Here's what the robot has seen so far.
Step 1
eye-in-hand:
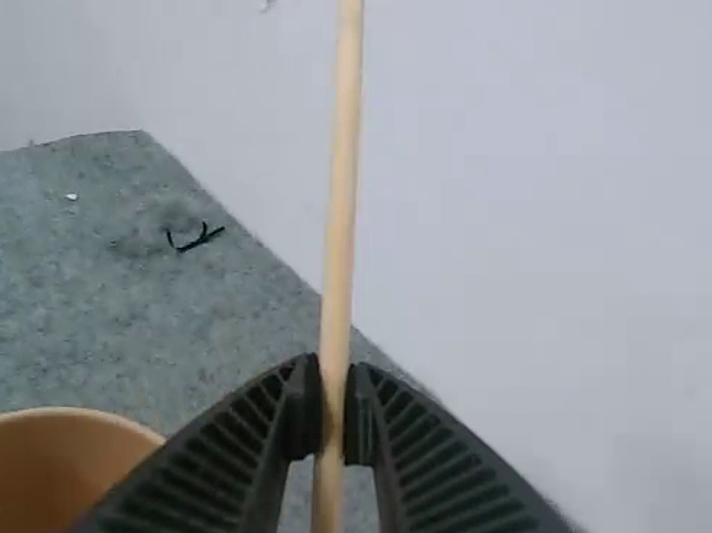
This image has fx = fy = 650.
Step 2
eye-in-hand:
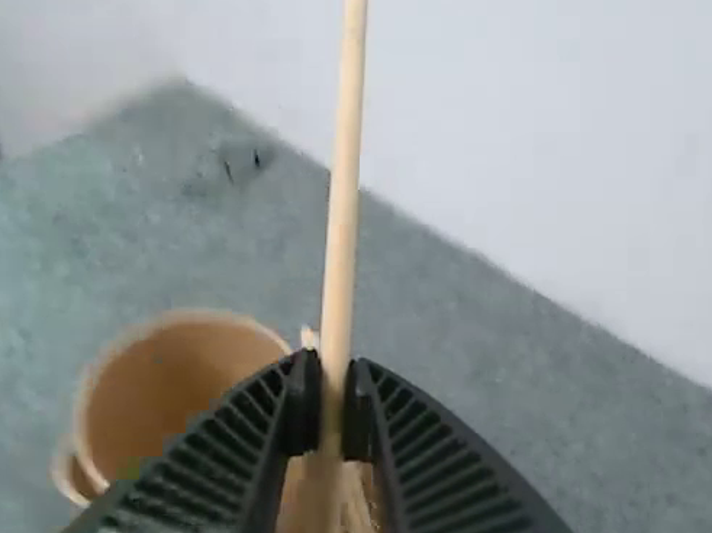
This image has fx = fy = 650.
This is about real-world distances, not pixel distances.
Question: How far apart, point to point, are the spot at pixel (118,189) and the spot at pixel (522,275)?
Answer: About 35.4 centimetres, straight-line.

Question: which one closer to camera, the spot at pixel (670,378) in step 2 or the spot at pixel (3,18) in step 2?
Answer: The spot at pixel (670,378) in step 2 is the nearer one.

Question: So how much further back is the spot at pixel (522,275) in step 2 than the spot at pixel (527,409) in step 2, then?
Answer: 9.6 centimetres farther.

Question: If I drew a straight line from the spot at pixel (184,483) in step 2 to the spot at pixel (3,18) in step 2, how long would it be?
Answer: They're about 107.3 centimetres apart.

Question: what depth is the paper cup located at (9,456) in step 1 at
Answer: Close to 18.0 centimetres.

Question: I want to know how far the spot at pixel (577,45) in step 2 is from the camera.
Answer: Close to 38.0 centimetres.

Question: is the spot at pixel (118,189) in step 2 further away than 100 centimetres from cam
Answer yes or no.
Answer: No.

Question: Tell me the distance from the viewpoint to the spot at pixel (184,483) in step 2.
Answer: Looks like 9.2 centimetres.

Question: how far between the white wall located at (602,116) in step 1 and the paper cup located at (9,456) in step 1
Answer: 29.8 centimetres

